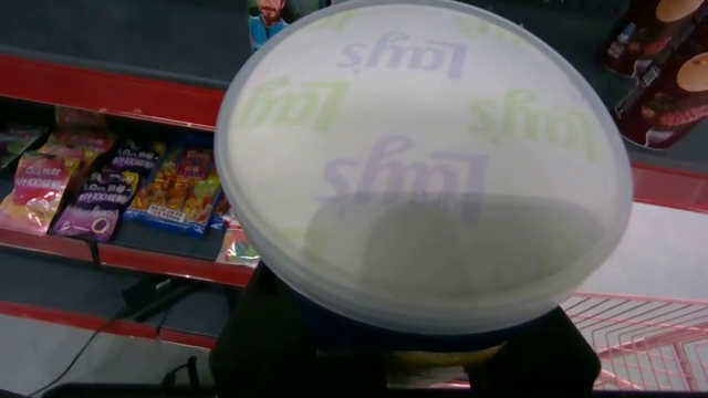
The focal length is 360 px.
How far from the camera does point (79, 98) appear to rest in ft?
1.20

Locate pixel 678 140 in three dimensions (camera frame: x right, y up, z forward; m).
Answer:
(0.337, 0.063, 0.379)

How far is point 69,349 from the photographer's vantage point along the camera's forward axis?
0.98 meters

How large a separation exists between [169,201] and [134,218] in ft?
0.24

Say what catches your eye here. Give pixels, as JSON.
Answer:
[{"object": "clear-lidded can", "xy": [426, 155]}]

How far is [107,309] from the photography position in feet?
3.23

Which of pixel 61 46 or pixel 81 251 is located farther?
pixel 81 251

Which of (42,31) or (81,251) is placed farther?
(81,251)

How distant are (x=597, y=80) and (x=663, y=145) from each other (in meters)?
0.11

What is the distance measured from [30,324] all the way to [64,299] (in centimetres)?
11.8

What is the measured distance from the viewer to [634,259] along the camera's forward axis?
1338 millimetres

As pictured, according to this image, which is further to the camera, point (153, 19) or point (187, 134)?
point (187, 134)

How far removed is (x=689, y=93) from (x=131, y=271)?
3.923ft

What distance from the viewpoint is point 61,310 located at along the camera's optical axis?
984mm

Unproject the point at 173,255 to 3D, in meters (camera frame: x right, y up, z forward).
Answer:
(-0.333, -0.102, 0.683)

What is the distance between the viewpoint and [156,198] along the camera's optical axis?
71.3 centimetres

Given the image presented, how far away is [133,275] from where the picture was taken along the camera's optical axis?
102.7 cm

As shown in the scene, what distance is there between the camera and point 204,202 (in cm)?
71.8
